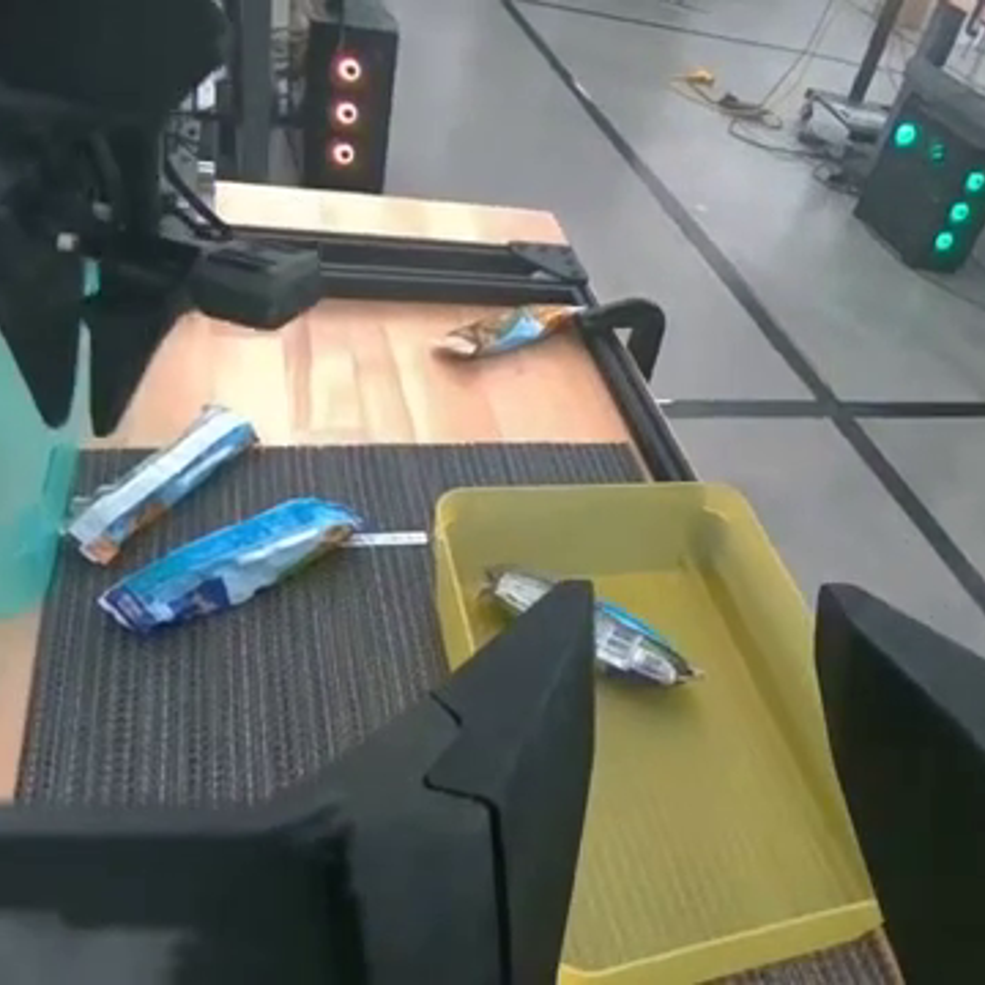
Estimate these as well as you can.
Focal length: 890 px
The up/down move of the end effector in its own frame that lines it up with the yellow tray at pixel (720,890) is 26.5 cm down.
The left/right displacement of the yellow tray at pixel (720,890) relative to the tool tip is 3.3 cm right.
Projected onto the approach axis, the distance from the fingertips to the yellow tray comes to 22.2 cm.
